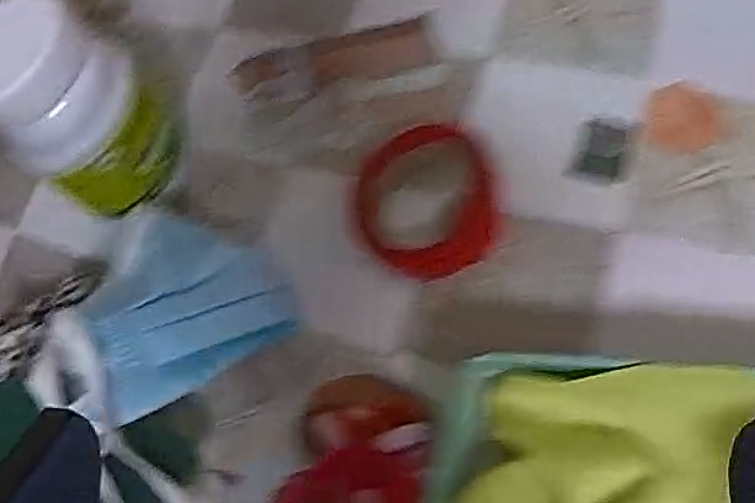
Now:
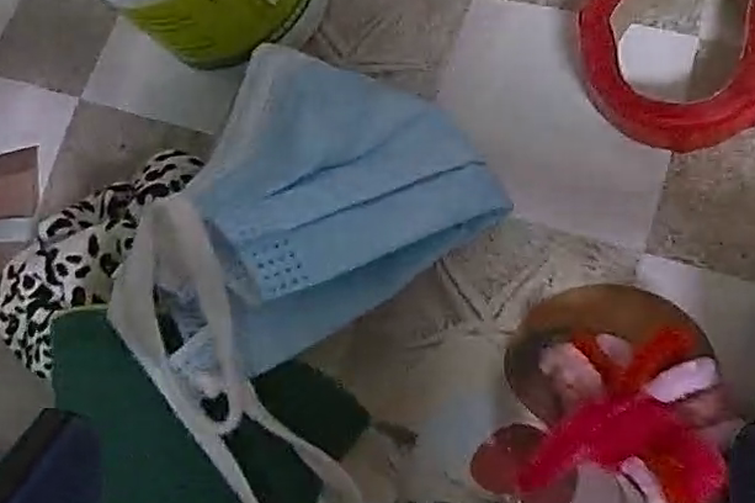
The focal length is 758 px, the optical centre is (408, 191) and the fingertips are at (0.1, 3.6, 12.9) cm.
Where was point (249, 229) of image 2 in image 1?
[116, 332]
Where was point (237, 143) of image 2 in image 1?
[118, 272]
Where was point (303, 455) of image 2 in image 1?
[151, 481]
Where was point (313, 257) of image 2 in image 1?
[155, 351]
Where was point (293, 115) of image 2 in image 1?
[152, 256]
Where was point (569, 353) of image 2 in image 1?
[327, 420]
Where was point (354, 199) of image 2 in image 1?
[186, 314]
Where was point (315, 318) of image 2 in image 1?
[157, 394]
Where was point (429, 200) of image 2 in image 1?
[238, 315]
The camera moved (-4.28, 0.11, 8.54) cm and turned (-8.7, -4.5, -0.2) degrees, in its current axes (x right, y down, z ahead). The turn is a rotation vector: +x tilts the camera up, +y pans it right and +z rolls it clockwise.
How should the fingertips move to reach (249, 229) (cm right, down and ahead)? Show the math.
Same point in image 1: (116, 332)
Lens distortion: too large to triangulate
Depth by eye ≈ 14.7 cm
Right of the camera = (x − centre x) × depth ÷ focal length = (249 − 408) × 14.7 ÷ 758 = -3.1 cm
Down from the camera = (y − centre y) × depth ÷ focal length = (229 − 191) × 14.7 ÷ 758 = 0.7 cm
Offset = (right, down, depth) − fingertips = (-3.1, 0.7, 14.7) − (0.1, 3.6, 12.9) = (-3.2, -2.9, 1.8) cm
Is that point where the fingertips would close? no
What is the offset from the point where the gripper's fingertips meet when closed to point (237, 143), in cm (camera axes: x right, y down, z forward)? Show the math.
Same point in image 1: (118, 272)
Lens distortion: too large to triangulate
Depth by eye ≈ 17.7 cm
Right of the camera = (x − centre x) × depth ÷ focal length = (237 − 408) × 17.7 ÷ 758 = -4.0 cm
Down from the camera = (y − centre y) × depth ÷ focal length = (143 − 191) × 17.7 ÷ 758 = -1.1 cm
Offset = (right, down, depth) − fingertips = (-4.0, -1.1, 17.7) − (0.1, 3.6, 12.9) = (-4.1, -4.7, 4.8) cm
Is that point where the fingertips would close? no
